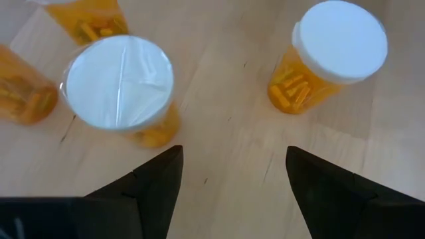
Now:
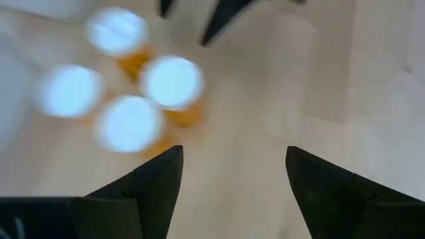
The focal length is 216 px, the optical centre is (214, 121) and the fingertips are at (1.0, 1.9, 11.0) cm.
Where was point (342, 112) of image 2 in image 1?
[370, 127]
